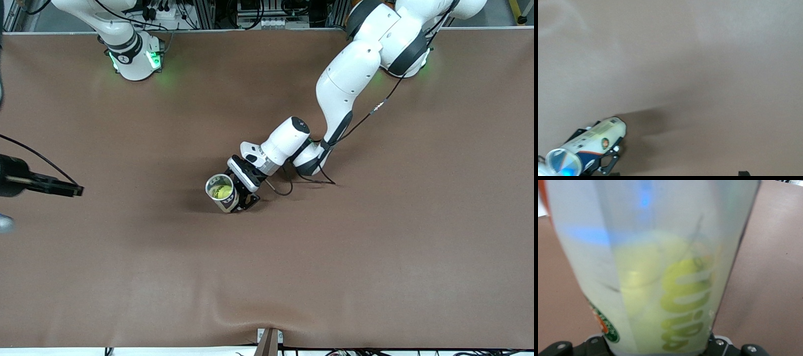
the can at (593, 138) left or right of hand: left
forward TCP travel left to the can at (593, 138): 288 millimeters
